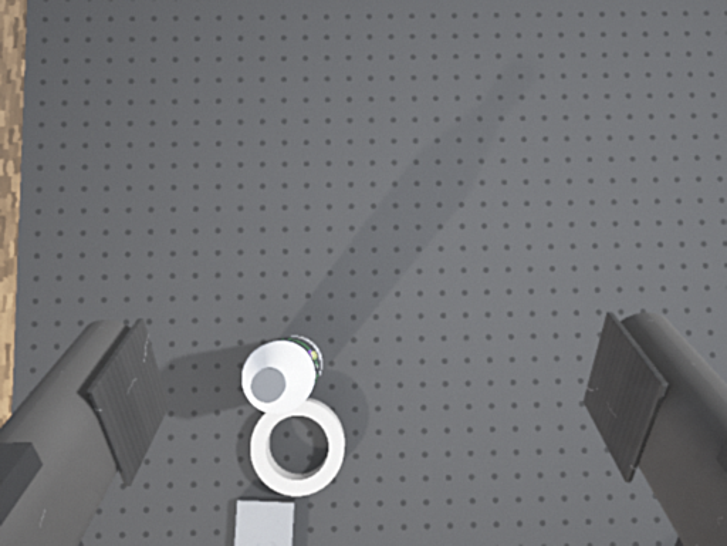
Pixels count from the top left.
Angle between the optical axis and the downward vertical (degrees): 5 degrees
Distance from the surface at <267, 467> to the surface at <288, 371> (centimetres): 18.9 cm
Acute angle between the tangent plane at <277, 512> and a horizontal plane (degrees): 0 degrees
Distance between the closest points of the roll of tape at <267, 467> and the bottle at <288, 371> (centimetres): 0.6 cm
